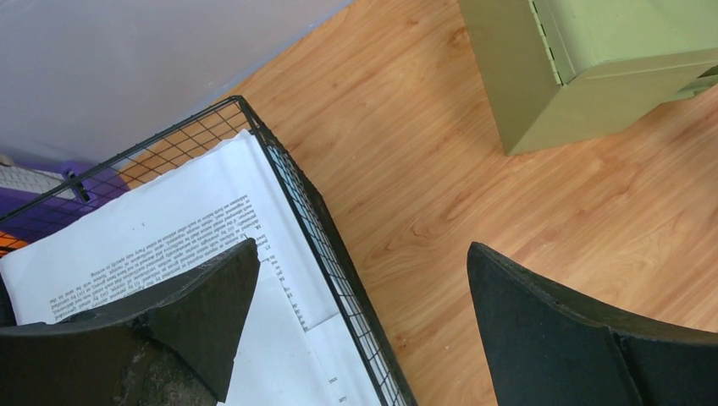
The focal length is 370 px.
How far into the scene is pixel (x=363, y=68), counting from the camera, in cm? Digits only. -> 52.5
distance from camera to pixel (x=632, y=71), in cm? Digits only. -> 30.4
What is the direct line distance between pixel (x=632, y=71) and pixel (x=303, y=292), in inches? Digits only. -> 12.7
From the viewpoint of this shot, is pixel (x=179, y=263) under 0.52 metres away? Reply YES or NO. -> YES
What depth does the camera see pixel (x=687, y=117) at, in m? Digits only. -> 0.465
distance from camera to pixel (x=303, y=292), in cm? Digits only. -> 25.5
